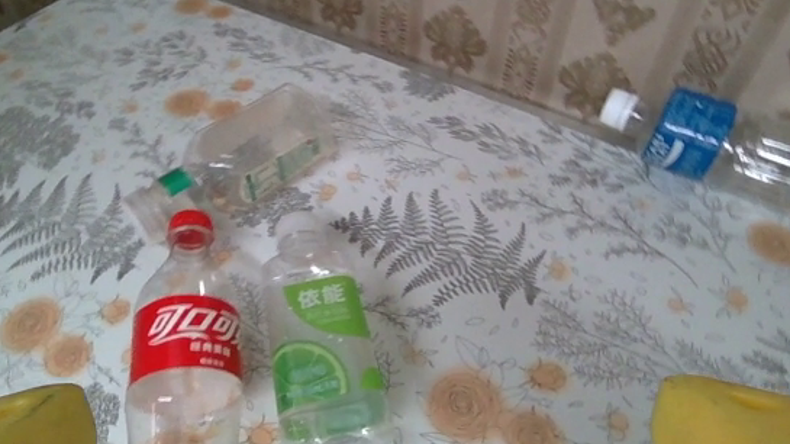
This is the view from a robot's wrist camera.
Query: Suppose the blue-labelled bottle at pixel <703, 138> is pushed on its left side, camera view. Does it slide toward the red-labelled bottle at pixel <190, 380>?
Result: No.
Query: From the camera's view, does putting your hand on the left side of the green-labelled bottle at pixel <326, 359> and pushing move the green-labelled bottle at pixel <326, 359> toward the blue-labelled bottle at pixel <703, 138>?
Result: Yes.
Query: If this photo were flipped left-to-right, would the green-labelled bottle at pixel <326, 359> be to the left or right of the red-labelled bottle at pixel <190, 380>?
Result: Left.
